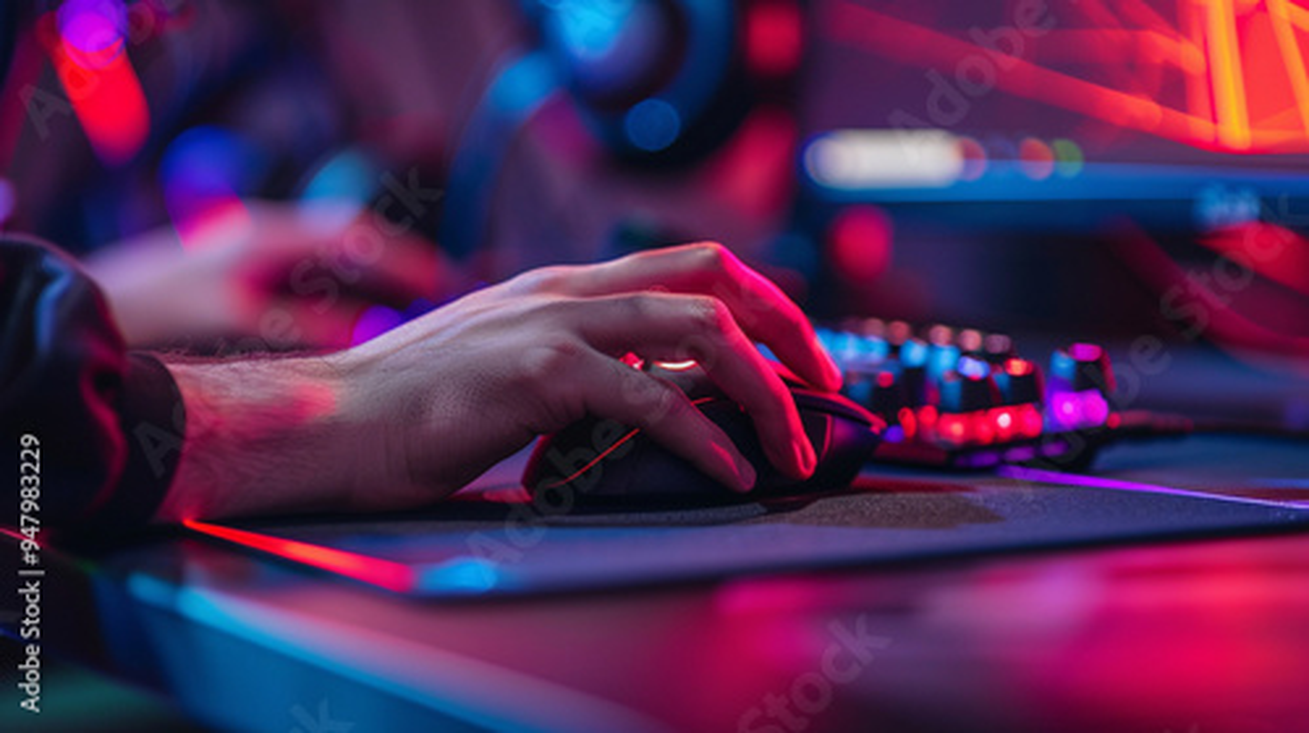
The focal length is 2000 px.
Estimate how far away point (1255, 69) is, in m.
0.91
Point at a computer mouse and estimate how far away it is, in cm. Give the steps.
Location: (679, 477)
Opposite edges: (524, 472), (883, 428)
Size in the image = √((883 - 524)² + (472 - 428)²) = 362 px
True size ≈ 11.6 cm
Depth = focal length · true size / size in the image = 2000 · 11.6 / 362 = 64.1 cm
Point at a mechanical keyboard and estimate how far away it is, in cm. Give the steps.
Location: (980, 396)
Opposite edges: (820, 341), (1182, 428)
Size in the image = √((1182 - 820)² + (428 - 341)²) = 372 px
True size ≈ 13.7 cm
Depth = focal length · true size / size in the image = 2000 · 13.7 / 372 = 73.7 cm
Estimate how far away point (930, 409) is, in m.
0.73
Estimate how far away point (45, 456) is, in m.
0.57
